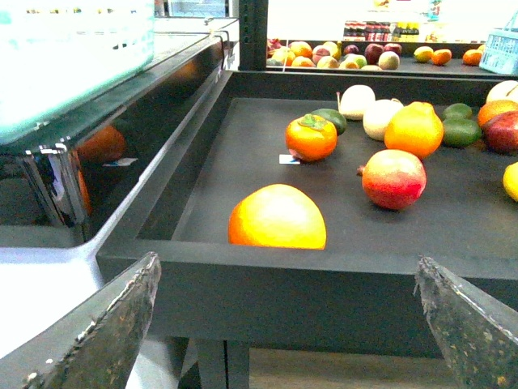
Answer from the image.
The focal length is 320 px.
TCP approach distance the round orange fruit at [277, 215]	16.5 centimeters
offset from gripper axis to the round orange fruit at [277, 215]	0.8 centimeters to the right, 8.9 centimeters down
